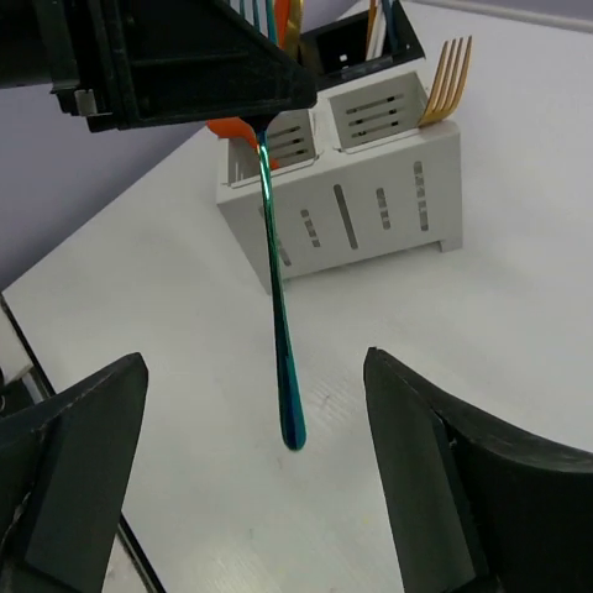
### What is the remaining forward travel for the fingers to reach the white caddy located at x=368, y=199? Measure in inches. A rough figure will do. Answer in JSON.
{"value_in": 9}

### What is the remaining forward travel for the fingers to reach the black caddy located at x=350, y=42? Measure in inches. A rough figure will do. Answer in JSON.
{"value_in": 17}

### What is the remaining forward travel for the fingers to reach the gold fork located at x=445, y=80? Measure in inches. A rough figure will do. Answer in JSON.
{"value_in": 9}

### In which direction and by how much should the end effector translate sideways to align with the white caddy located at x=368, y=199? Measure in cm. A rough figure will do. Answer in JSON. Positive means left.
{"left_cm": -8}

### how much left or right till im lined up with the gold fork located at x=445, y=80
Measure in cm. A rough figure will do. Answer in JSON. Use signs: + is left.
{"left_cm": -12}

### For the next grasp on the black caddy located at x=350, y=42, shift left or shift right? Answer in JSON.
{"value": "right"}

